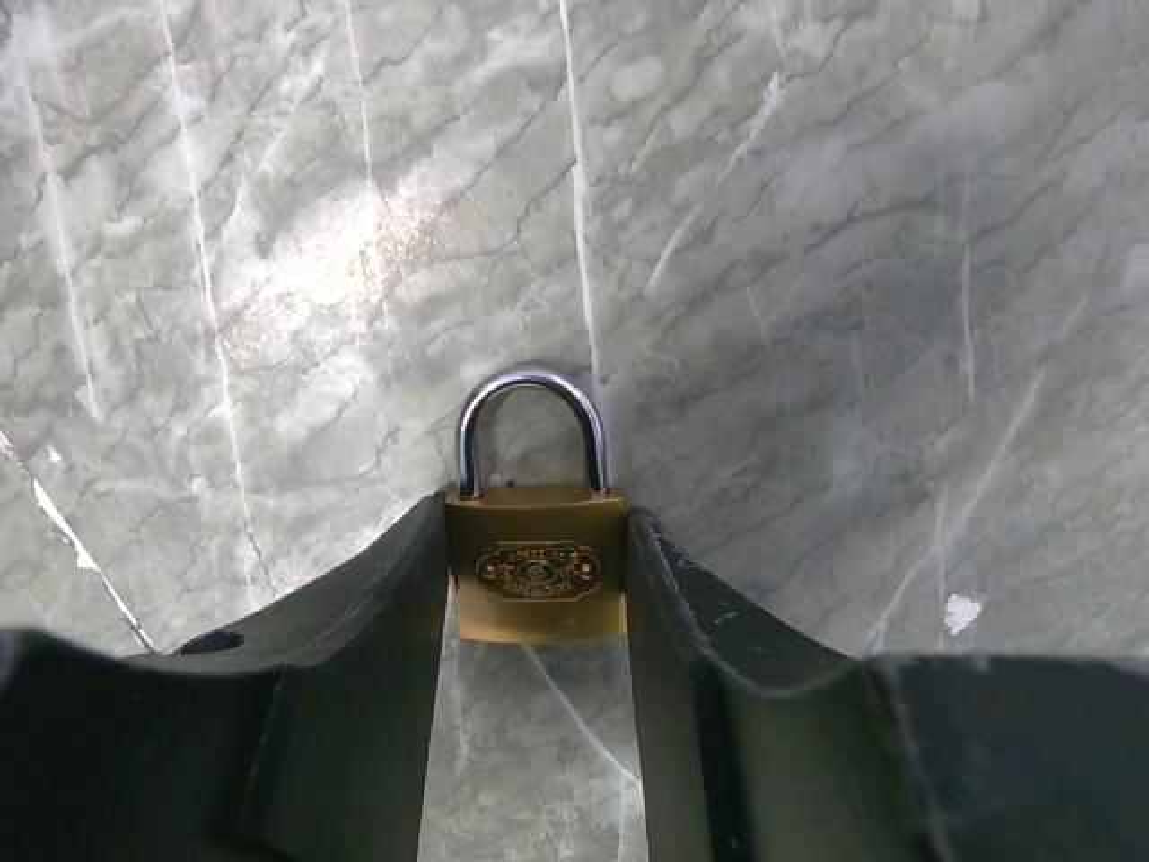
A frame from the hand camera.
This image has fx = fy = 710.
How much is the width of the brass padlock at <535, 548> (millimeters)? approx. 35 mm
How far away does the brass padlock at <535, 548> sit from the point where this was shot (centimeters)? approx. 14.2 cm
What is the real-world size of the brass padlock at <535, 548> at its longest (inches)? approx. 2.3 in
